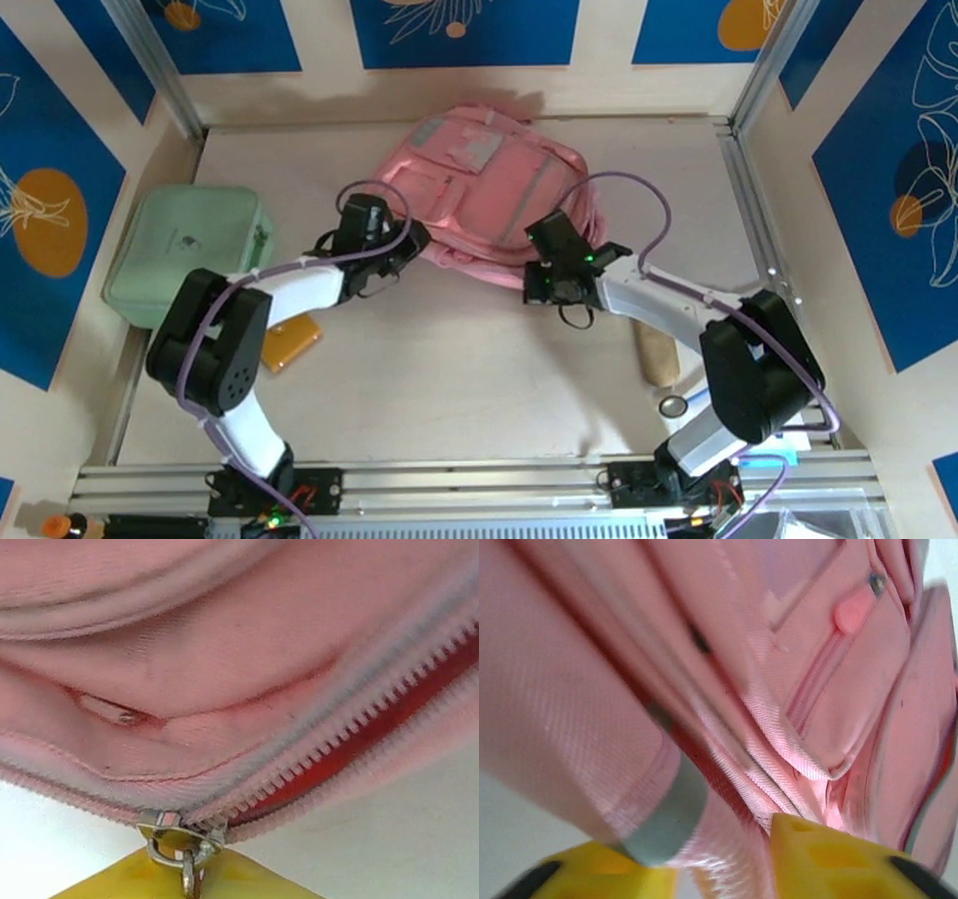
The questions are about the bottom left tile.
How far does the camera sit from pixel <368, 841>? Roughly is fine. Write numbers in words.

fifteen centimetres

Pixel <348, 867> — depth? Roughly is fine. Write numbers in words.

fifteen centimetres

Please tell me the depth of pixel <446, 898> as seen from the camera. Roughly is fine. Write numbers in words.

fifteen centimetres

